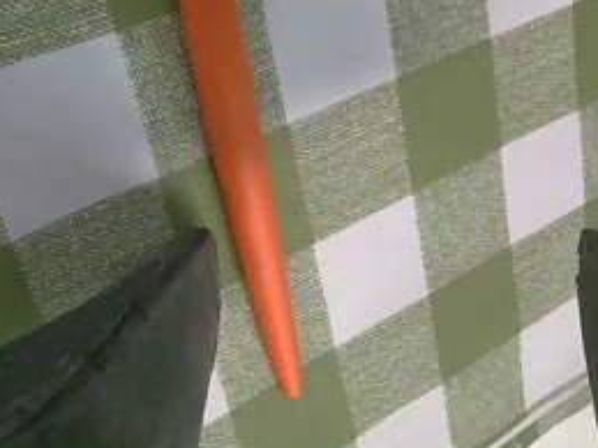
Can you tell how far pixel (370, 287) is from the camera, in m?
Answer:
0.180 metres
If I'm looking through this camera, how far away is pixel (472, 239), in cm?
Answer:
19.1 centimetres
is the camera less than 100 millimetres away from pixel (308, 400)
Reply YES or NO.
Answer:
NO
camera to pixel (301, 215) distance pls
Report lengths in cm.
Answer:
16.4 centimetres
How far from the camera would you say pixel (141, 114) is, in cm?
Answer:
14.0 centimetres
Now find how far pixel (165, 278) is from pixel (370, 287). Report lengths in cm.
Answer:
6.4 centimetres
